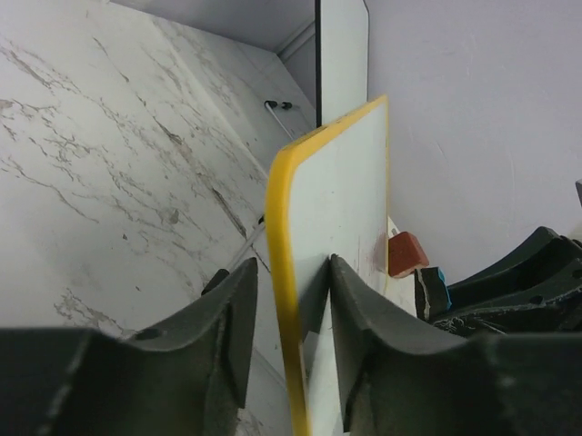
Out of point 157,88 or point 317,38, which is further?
point 317,38

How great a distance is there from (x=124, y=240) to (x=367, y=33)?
68.5 centimetres

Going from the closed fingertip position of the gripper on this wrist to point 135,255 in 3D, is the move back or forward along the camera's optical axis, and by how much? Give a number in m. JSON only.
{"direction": "forward", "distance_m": 0.061}

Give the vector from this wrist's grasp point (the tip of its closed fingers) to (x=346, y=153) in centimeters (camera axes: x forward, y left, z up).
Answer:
(3.6, -2.8, 5.3)

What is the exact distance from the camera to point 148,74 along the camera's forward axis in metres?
0.323

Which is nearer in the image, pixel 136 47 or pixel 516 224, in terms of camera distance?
pixel 136 47

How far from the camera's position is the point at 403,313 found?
87mm

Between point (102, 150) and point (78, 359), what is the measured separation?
23.4cm

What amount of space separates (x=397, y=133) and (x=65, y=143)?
0.685m

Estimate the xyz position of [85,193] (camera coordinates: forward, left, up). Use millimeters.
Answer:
(205, 122, 15)

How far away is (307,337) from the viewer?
0.120 meters

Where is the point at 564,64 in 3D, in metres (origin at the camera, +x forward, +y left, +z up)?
(0.647, -0.492, 0.285)

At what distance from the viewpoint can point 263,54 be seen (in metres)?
0.666

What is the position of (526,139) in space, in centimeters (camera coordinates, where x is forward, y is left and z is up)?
(70.8, -46.3, 16.0)

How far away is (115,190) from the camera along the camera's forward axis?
22.4 cm

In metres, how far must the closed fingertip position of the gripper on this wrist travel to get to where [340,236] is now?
0.033

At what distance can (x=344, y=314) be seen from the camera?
0.086 m

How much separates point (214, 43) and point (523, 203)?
683 mm

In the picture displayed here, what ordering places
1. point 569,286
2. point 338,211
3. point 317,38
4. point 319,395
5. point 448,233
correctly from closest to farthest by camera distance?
point 319,395 → point 338,211 → point 569,286 → point 317,38 → point 448,233

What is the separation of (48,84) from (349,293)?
0.784ft

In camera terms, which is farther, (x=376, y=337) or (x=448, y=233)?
(x=448, y=233)

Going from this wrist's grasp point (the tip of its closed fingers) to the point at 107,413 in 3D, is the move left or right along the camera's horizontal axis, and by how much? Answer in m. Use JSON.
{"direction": "left", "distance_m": 0.018}

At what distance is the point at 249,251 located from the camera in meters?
0.306

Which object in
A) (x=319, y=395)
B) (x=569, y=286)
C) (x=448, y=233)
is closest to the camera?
(x=319, y=395)

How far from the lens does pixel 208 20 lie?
481mm

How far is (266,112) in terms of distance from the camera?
51.9cm

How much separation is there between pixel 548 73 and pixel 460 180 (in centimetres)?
24.9
